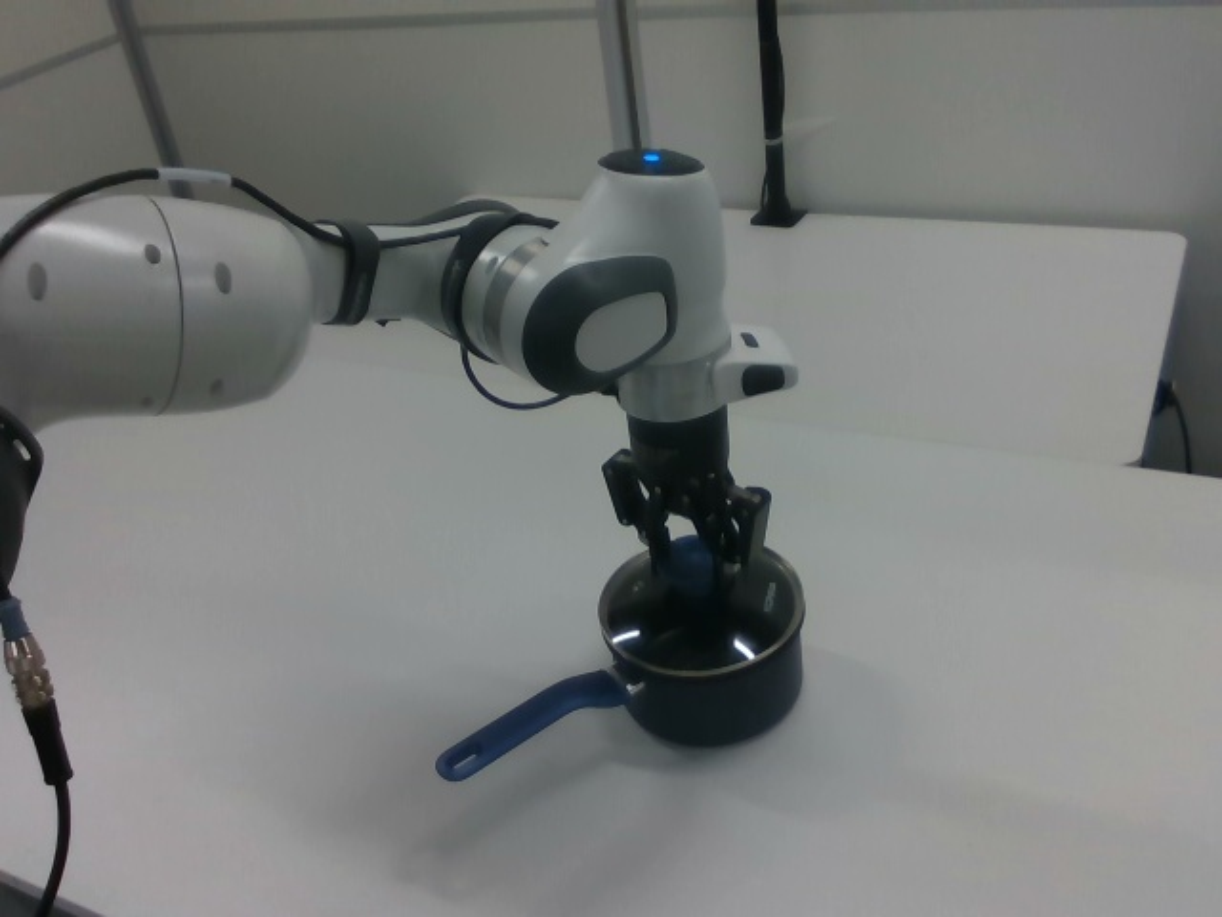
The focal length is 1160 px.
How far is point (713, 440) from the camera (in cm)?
83.6
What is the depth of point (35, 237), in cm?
51.5
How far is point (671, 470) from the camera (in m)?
0.84
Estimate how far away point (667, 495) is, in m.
0.89
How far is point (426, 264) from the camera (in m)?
0.77
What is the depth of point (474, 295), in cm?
73.6
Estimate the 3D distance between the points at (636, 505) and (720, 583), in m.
0.10
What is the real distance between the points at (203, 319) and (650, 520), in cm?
43.9
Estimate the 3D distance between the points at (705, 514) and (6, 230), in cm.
51.9
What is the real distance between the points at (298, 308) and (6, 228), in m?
0.14
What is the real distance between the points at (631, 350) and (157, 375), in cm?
29.0
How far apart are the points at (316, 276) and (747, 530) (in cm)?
36.1
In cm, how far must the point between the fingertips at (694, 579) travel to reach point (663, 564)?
2.8
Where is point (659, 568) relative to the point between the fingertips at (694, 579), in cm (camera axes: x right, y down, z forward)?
-2.8, -0.9, 0.4
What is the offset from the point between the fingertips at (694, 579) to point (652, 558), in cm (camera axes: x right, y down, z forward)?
-3.4, -1.7, 0.0
